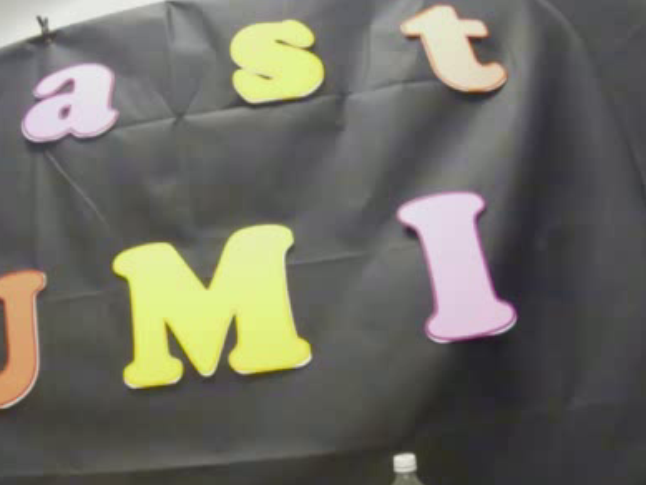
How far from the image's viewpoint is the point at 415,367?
3.135 feet

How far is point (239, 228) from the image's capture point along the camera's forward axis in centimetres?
107.1

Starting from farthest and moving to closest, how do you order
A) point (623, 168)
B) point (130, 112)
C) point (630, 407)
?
point (130, 112)
point (623, 168)
point (630, 407)

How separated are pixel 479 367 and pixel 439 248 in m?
0.27

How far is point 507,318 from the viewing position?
96.7 centimetres

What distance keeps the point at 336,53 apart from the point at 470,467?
1.04 metres

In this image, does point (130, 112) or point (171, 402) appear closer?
point (171, 402)

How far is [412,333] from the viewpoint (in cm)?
97.9

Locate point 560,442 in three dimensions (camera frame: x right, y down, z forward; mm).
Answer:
(472, 396, 891)

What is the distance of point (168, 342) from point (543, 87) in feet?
3.37

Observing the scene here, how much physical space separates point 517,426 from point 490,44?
3.144ft

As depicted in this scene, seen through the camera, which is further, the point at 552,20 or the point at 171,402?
the point at 552,20

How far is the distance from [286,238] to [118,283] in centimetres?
35.2

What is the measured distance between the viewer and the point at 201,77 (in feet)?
3.92

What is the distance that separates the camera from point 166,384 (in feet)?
3.15

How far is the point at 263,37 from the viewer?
1.22m

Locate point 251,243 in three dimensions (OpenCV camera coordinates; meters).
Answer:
(-0.140, 0.001, 1.060)

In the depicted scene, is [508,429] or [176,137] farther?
[176,137]

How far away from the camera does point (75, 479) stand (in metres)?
0.88

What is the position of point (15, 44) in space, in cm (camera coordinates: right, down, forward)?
(-81.3, -70.9, 126.5)

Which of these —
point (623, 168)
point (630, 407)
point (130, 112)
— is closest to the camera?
point (630, 407)

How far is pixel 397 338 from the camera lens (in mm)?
979

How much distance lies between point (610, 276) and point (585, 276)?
56 millimetres
